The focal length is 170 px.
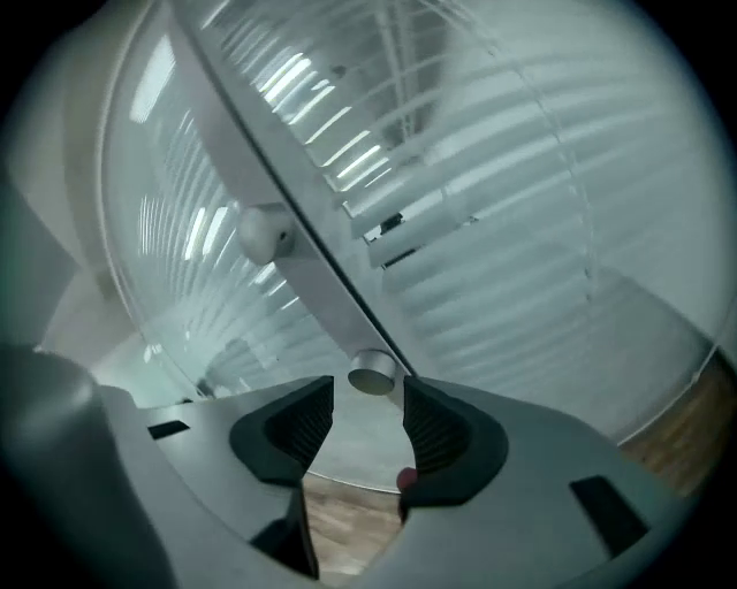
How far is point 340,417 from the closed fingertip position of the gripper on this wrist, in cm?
20.0

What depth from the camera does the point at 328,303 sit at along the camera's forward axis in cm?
9.9

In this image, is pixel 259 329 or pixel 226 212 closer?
pixel 226 212

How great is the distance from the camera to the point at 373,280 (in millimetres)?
114

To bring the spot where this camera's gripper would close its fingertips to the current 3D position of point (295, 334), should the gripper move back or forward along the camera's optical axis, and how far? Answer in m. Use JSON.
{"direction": "forward", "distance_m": 0.073}

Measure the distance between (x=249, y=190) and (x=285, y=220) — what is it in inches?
1.61

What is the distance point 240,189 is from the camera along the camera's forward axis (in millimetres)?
94

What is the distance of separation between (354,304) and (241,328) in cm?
20.5

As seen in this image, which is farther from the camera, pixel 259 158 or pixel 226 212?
pixel 226 212

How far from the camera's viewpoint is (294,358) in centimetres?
20.2

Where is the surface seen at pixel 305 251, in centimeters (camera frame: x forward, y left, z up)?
(10.3, 3.8, 2.5)

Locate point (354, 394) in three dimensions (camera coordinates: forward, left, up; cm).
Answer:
(19.9, 1.6, -12.9)

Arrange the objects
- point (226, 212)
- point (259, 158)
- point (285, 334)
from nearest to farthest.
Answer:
point (259, 158) < point (226, 212) < point (285, 334)

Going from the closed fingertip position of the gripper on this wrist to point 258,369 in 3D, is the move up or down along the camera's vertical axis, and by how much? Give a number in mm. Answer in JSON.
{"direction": "down", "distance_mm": 78}

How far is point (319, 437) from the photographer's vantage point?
7.7 cm

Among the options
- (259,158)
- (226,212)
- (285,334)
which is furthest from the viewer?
(285,334)

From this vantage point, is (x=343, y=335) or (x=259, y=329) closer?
(x=343, y=335)

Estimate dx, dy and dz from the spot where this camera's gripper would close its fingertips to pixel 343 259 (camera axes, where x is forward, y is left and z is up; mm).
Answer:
(3, 8, 74)

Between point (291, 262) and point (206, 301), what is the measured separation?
232mm

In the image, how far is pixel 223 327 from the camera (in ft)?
0.74

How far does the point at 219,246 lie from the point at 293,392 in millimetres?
182

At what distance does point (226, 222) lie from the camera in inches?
5.46

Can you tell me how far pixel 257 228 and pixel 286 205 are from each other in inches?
0.87

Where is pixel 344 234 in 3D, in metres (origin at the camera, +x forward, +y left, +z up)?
(0.105, 0.014, 0.036)

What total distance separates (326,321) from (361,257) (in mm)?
46

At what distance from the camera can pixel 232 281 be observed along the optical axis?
17.3 cm

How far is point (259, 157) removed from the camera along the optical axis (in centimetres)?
9.5
